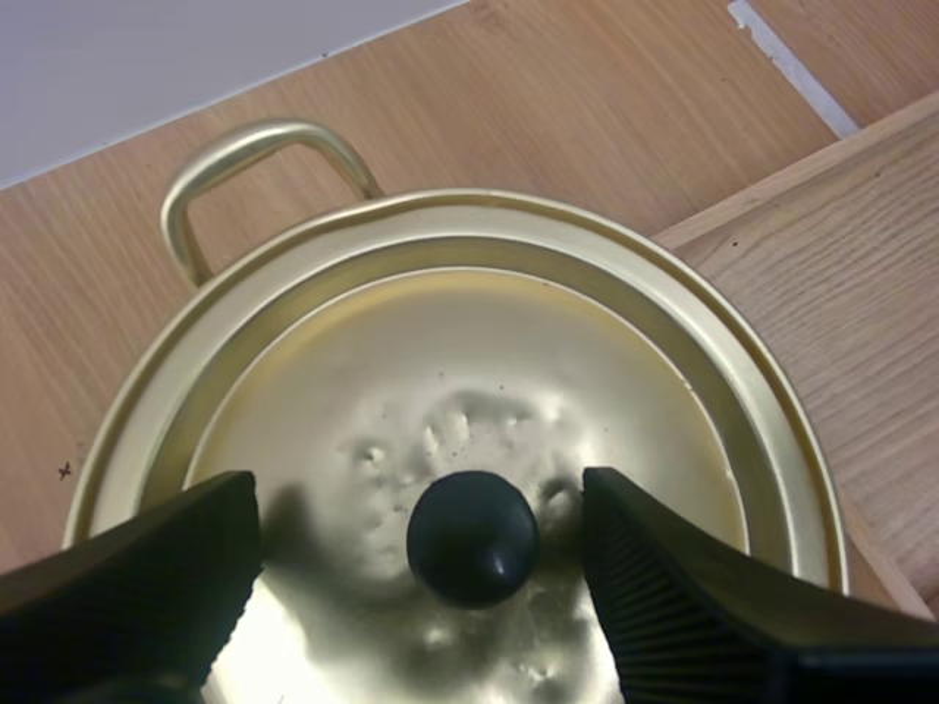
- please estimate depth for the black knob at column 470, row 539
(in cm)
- 10.1 cm
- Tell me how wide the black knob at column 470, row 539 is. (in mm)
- 24 mm
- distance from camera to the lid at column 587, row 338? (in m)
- 0.146 m
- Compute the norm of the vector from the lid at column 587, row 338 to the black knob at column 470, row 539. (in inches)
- 2.5 in
